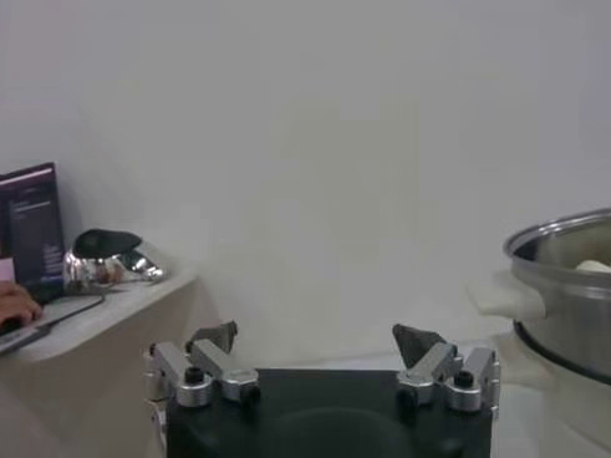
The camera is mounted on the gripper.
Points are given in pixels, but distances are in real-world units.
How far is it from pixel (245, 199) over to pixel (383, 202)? 25 cm
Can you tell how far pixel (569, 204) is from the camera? 63 cm
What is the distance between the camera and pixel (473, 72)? 64 cm
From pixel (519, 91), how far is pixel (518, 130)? 6 cm
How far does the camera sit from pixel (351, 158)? 70 cm
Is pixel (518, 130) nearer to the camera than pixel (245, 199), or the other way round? Pixel (518, 130)
